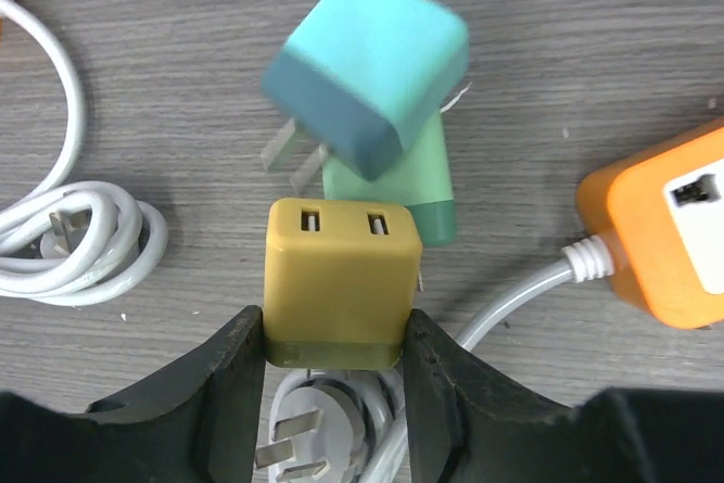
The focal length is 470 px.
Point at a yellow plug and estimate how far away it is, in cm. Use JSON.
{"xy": [343, 244], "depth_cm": 11.7}
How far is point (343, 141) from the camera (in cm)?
12.3
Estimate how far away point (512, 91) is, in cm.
15.9
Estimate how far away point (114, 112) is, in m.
0.196
